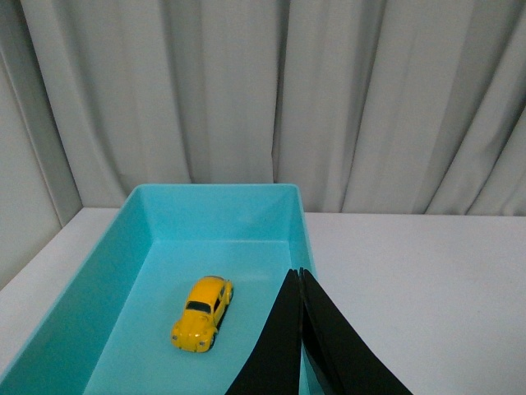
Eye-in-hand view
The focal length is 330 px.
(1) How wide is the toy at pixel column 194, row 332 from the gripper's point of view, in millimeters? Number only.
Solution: 42
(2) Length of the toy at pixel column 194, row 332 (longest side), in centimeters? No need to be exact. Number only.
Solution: 9
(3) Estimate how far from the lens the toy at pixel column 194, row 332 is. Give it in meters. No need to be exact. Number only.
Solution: 0.34
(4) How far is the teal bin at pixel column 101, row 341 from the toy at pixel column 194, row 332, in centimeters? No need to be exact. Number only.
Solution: 11
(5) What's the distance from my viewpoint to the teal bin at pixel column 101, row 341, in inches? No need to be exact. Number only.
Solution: 14
